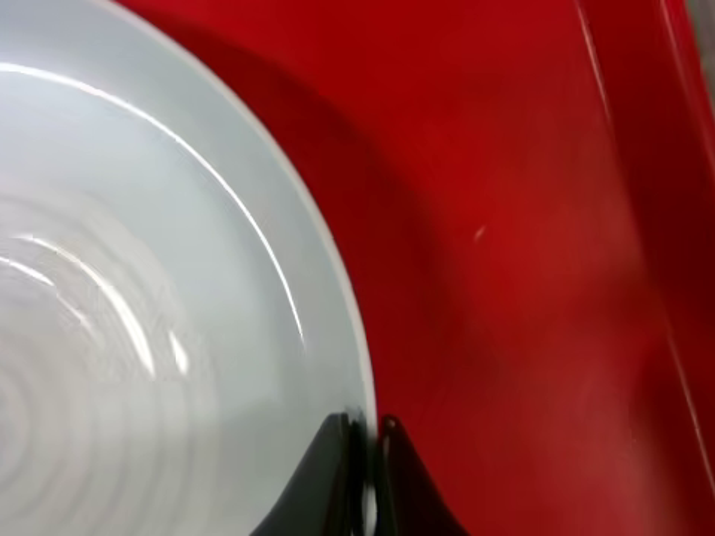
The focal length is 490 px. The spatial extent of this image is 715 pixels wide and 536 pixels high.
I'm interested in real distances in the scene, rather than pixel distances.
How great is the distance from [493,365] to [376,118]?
6.8 cm

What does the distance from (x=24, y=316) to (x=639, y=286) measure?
0.150 metres

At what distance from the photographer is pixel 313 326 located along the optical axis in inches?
4.38

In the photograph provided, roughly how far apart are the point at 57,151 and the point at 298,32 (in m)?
0.062

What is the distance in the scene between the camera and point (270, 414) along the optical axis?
11.1 cm

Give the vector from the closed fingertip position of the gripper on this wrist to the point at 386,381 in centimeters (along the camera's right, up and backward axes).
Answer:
(0.6, 0.6, -2.5)

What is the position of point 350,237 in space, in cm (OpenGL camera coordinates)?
(-0.2, 0.7, -11.7)

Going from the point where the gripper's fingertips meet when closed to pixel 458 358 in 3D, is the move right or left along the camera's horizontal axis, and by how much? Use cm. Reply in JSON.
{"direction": "right", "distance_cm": 2.4}

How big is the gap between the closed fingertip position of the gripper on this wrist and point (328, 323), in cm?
2.7

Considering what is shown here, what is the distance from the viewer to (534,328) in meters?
0.121

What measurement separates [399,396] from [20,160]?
4.15 inches

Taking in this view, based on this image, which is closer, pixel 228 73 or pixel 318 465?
pixel 318 465

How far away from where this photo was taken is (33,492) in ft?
0.366

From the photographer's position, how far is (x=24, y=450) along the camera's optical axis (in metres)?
0.112

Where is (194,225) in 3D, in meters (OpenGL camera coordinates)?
(-0.037, 0.010, -0.111)

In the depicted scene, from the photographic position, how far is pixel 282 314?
0.365 ft

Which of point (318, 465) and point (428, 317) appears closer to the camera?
point (318, 465)

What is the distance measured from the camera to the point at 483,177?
118mm

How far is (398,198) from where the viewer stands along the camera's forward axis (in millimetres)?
117

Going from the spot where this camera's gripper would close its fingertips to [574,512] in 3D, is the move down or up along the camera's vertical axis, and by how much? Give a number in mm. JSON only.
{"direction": "down", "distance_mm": 30}

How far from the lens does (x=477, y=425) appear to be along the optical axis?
4.79 inches

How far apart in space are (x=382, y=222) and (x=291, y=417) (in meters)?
0.050

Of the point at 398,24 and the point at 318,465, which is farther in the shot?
the point at 398,24

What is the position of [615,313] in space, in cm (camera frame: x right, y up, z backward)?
(6.6, -1.2, -12.2)

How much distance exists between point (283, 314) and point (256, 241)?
0.018 metres
